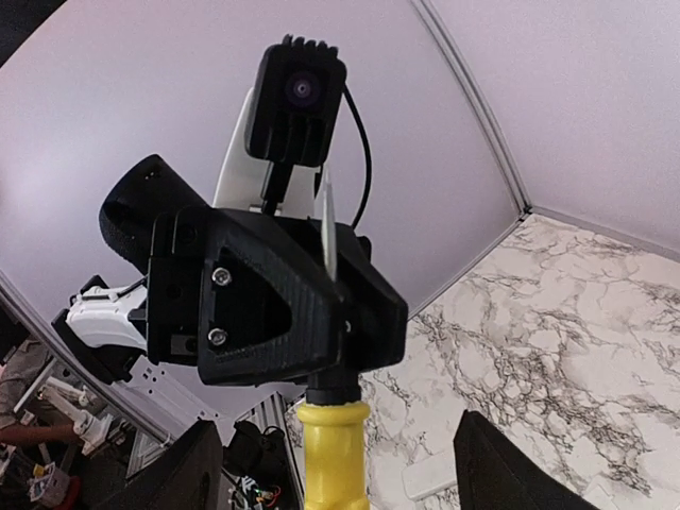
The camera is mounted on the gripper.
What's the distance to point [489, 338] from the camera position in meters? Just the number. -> 0.567
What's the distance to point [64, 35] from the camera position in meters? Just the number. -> 0.475
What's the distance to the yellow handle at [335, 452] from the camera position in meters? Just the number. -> 0.079
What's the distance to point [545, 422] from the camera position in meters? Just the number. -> 0.389
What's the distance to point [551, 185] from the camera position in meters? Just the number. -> 0.676
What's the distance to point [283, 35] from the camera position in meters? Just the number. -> 0.593
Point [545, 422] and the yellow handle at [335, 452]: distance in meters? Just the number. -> 0.453
